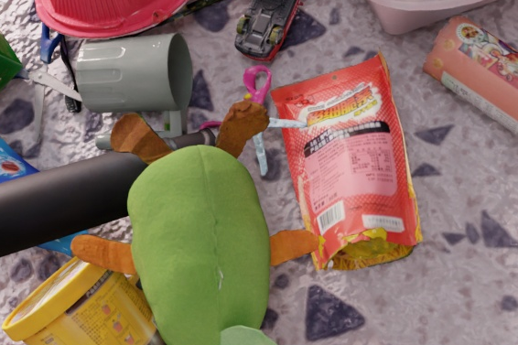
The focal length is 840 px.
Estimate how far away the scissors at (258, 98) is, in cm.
86.6
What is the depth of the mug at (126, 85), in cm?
89.7
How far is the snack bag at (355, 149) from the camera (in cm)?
82.3
